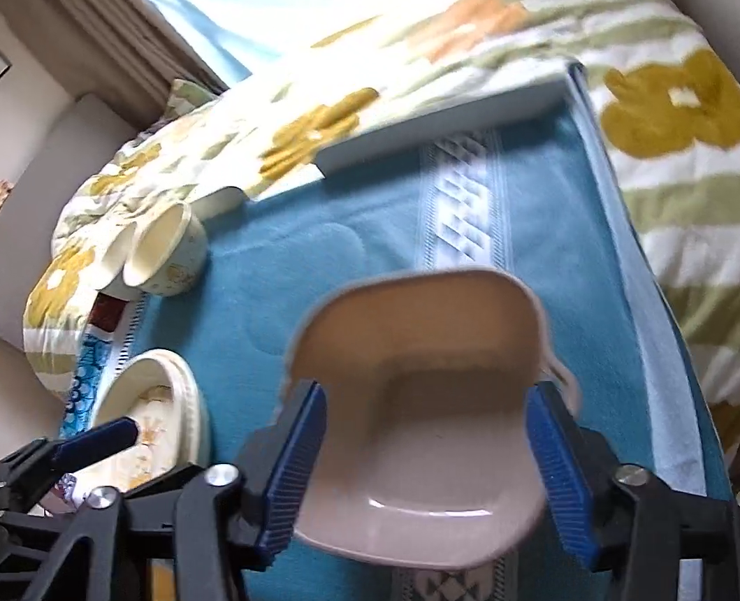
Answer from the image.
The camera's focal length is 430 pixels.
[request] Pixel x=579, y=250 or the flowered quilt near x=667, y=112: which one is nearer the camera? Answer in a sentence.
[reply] Pixel x=579, y=250 is nearer.
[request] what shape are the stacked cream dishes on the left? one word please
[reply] oval
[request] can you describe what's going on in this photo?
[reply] a black gripper with blue pads is positioned around a pinkish-beige tub sitting on a blue cloth with a patterned white stripe. off to the left are some cream cups and a stack of oval dishes with a floral print. behind it all is a bedspread with stripes and big mustard and orange flowers.
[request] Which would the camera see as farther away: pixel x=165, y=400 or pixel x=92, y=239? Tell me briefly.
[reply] Pixel x=92, y=239.
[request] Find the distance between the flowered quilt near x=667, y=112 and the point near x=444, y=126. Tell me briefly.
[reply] 37.5 cm or so.
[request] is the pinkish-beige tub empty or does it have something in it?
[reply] it's empty
